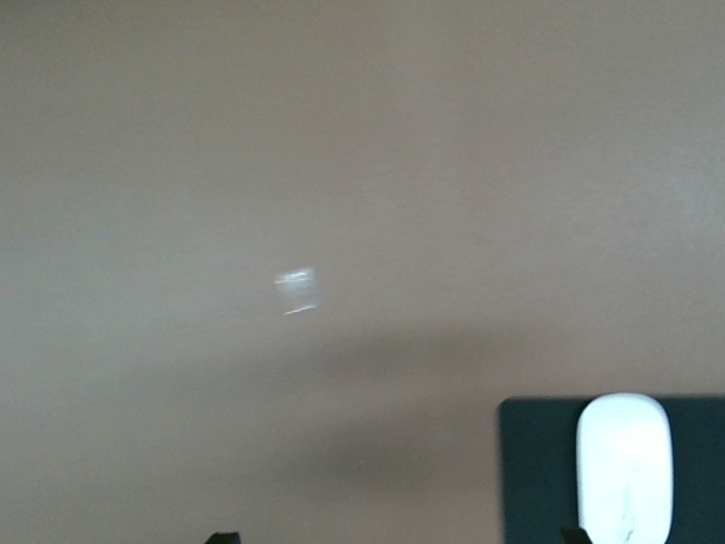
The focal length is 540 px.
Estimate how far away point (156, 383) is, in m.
0.419
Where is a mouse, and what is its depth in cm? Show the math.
Pixel: (623, 431)
Edge pixels: (577, 477), (673, 477)
Span in the image = 673 − 577 = 96 px
Physical span ≈ 6.0 cm
Depth = focal length × physical span ÷ span in the image = 540 × 6.0 ÷ 96 = 33.8 cm
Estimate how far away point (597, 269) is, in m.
0.351
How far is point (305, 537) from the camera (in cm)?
41.2
